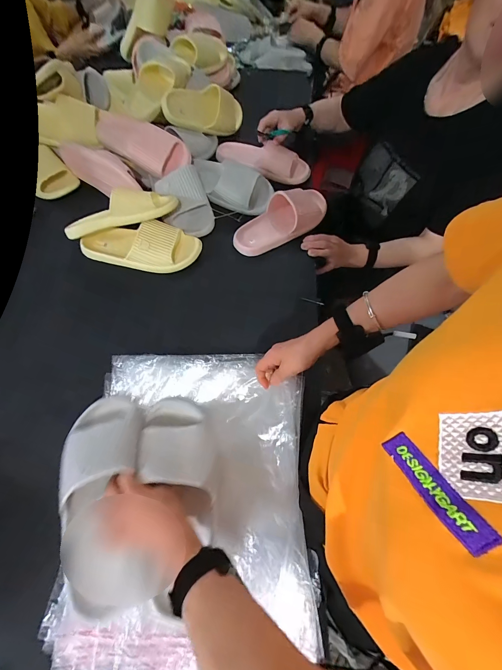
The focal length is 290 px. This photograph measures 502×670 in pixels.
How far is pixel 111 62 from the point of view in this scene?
1.356 m

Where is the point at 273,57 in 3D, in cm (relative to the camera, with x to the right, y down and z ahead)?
(10.0, -127.3, 136.0)

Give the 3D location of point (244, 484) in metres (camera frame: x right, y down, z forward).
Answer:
(-0.011, 0.224, 0.438)

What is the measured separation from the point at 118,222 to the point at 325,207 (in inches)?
19.12

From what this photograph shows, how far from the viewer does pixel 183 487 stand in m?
0.389

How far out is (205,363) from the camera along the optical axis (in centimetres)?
51.0

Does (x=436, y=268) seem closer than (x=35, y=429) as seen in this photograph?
Yes

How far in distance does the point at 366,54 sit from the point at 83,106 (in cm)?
106.9

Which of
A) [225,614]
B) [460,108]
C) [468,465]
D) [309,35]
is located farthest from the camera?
[309,35]

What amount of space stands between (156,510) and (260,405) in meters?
0.210

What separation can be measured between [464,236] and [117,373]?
50.5 centimetres

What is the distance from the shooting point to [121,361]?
50.8 centimetres

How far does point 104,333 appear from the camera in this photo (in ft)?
1.922

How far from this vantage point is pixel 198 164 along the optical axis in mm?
745

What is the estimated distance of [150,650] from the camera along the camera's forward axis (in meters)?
0.357

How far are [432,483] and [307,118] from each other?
0.975 meters

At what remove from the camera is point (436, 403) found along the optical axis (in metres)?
0.165

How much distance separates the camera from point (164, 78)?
2.577 feet

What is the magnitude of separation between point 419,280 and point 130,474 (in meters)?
0.441

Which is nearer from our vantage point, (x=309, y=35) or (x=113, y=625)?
(x=113, y=625)

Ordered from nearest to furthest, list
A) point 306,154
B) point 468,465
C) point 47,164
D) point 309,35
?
point 468,465, point 47,164, point 306,154, point 309,35

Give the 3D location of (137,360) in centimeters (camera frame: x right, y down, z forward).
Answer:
(-20.0, 4.5, 50.9)

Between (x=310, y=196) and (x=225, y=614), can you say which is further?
(x=310, y=196)
